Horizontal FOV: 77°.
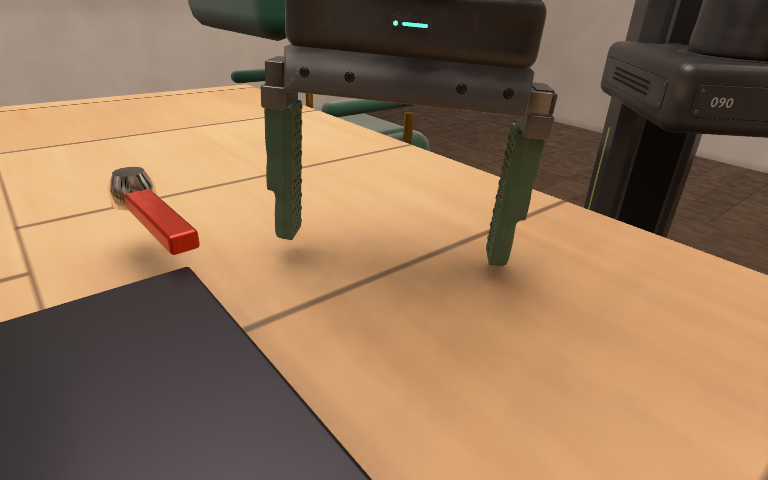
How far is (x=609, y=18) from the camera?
3.58 m

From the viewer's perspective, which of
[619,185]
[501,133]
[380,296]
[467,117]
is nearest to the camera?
[380,296]

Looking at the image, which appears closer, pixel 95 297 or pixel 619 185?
pixel 95 297

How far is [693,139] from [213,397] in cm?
99.5

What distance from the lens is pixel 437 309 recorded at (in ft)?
0.80

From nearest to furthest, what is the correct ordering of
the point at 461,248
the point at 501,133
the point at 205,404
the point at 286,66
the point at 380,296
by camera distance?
the point at 205,404 → the point at 286,66 → the point at 380,296 → the point at 461,248 → the point at 501,133

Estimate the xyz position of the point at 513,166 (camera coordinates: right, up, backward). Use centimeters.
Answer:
(6.5, 3.7, -24.0)

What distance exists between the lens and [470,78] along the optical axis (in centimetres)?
21.1

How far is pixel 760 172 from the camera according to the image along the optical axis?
3.10 metres

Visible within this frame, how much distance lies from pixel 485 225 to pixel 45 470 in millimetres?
269

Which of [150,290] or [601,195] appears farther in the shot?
[601,195]

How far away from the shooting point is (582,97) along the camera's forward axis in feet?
12.79

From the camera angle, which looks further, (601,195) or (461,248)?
(601,195)

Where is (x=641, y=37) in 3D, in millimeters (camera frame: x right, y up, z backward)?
(450, 354, -838)

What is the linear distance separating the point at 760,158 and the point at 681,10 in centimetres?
301.0

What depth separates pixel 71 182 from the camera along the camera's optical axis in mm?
375

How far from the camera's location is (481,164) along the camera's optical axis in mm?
3047

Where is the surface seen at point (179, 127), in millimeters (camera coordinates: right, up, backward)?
(-224, 123, -525)

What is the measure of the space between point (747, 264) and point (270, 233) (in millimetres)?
2333

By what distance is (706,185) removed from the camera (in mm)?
2847

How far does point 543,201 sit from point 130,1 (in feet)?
9.19

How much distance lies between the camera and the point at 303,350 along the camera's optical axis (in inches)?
8.36

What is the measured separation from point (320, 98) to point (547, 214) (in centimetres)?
324.8
